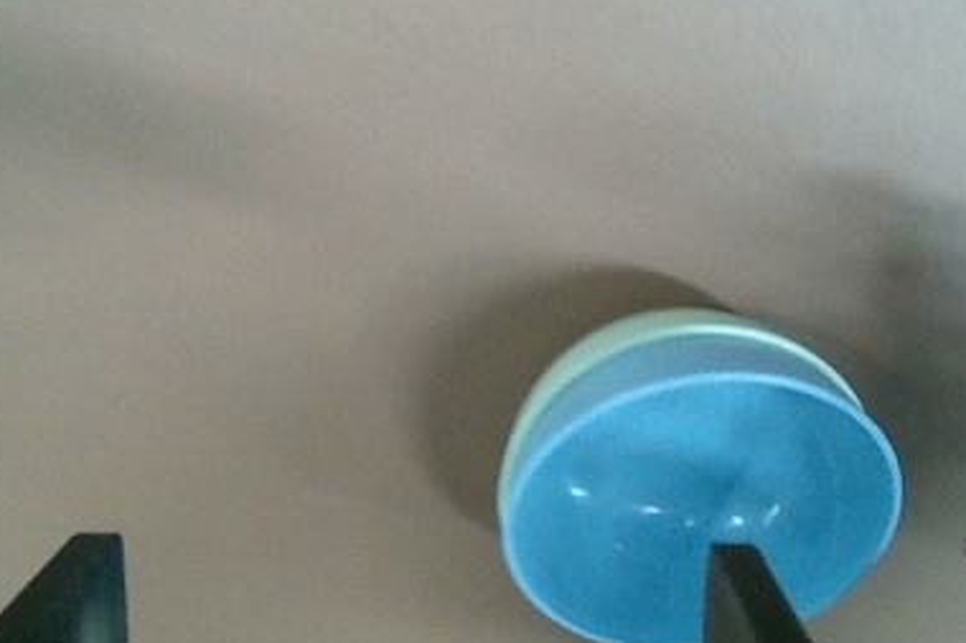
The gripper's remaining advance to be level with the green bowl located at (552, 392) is 16.6 cm.
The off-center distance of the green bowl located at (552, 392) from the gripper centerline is 3.5 cm right.
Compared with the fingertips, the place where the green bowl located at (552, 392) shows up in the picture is higher.
